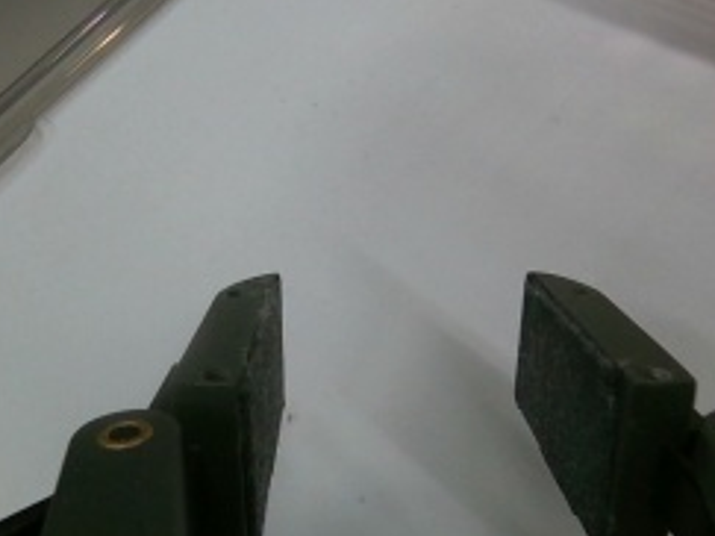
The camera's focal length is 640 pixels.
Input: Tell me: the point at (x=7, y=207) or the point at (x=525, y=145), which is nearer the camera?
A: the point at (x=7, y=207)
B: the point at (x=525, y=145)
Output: B: the point at (x=525, y=145)
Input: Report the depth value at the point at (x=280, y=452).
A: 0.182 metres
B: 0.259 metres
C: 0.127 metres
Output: C: 0.127 metres
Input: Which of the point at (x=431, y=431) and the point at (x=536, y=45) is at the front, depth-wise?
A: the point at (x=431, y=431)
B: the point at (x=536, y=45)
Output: A: the point at (x=431, y=431)
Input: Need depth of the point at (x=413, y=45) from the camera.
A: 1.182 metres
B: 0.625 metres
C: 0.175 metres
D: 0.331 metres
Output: C: 0.175 metres
